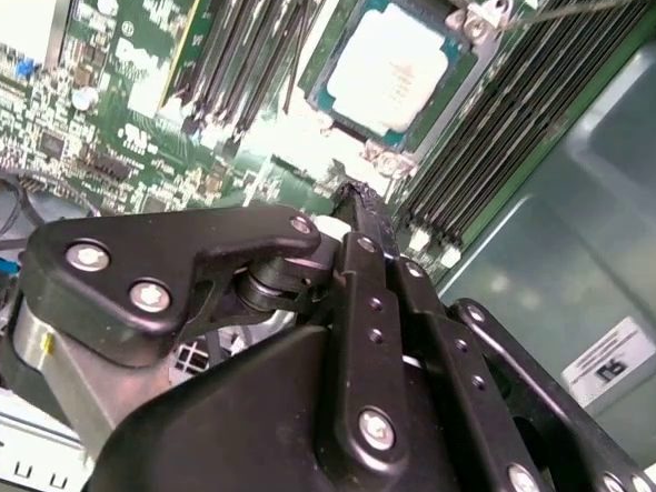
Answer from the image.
> For this image, determine the depth of the cpu @ (393, 69). Round it. Write numbers in words.
twenty centimetres
> camera to the point at (23, 338) longer than camera to the socket @ (479, 17)? Answer yes or no.
no
> how much further back is the point at (633, 419) compared to the point at (72, 417)
Round it. Write numbers in words.
six centimetres
> Between the point at (169, 318) and the point at (158, 116), which is at greater depth?
the point at (158, 116)
> Find the distance between the socket @ (479, 17) and the point at (38, 239). Round it. Write numbers in words.
nineteen centimetres
